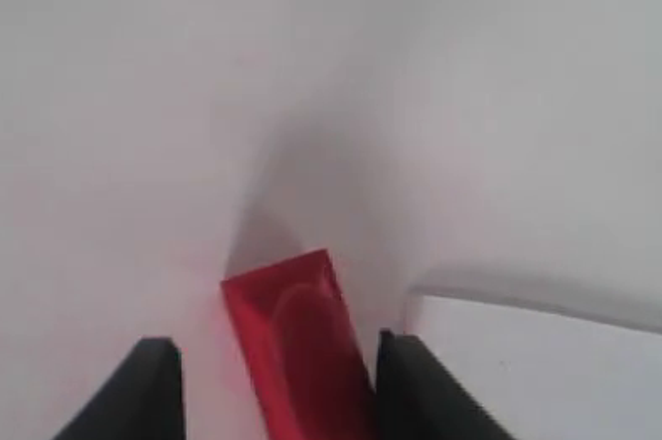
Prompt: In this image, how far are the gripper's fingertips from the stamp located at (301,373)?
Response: The gap is 1.4 centimetres.

